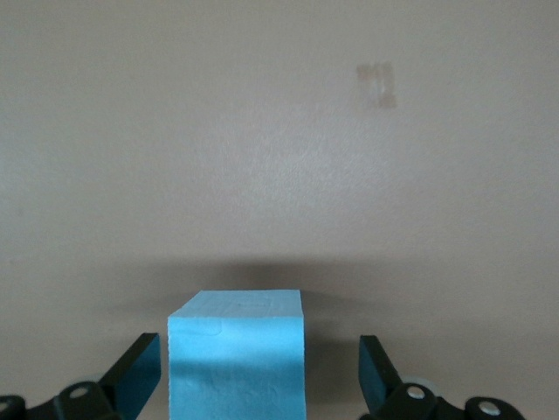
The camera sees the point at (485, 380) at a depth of 203 mm.
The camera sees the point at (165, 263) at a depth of 205 mm.
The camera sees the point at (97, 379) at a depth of 203 mm.
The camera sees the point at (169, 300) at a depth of 205 mm.
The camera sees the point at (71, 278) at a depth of 205 mm.
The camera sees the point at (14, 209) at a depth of 204 mm.
